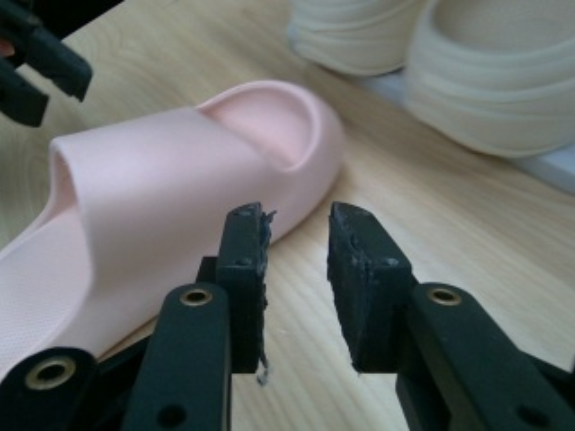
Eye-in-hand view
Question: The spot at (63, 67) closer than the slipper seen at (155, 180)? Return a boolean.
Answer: false

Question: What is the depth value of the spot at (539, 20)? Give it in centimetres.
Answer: 19.5 centimetres

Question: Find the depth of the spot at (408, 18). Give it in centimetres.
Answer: 21.4 centimetres

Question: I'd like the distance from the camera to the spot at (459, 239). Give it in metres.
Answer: 0.187 metres

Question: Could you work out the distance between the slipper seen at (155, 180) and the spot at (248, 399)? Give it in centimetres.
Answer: 10.2 centimetres

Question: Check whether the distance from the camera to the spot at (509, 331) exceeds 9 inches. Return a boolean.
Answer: false

